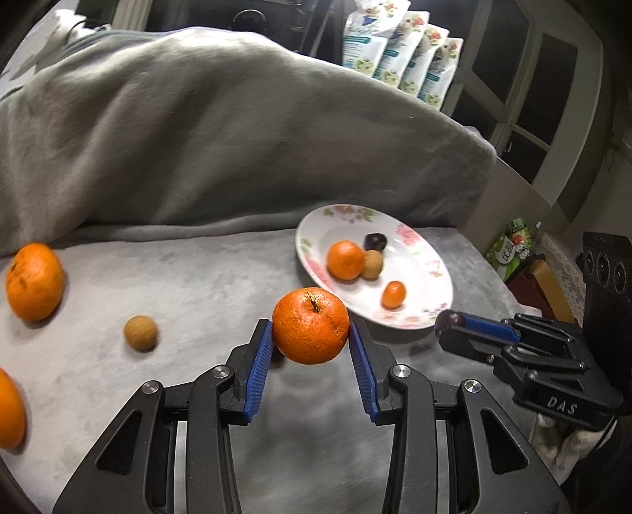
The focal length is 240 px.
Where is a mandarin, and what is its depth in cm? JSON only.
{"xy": [311, 324], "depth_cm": 10.9}
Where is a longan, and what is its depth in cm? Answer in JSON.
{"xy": [140, 332], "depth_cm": 13.1}
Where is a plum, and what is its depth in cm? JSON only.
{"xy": [448, 320], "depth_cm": 13.9}
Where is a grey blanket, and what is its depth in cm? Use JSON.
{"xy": [198, 277], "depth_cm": 19.9}
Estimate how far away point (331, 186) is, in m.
0.277
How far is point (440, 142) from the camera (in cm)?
27.6
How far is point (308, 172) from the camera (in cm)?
24.8
